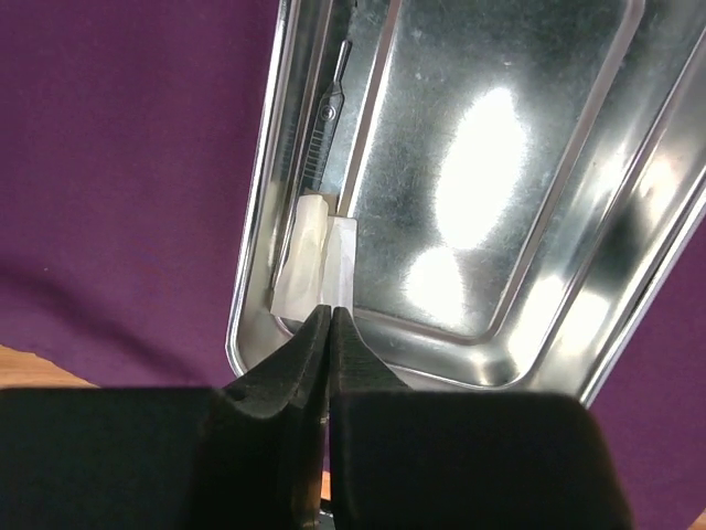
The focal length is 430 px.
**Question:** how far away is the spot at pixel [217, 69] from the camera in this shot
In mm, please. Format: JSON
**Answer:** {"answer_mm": 190}

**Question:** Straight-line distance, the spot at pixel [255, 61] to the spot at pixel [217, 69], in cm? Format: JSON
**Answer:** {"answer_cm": 1.8}

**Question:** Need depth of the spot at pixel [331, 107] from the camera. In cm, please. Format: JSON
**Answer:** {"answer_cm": 19.1}

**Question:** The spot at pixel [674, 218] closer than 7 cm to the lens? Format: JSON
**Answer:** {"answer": false}

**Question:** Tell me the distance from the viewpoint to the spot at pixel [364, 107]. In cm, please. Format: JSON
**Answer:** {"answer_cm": 19.0}

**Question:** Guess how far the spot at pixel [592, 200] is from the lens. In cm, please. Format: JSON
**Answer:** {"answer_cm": 19.2}

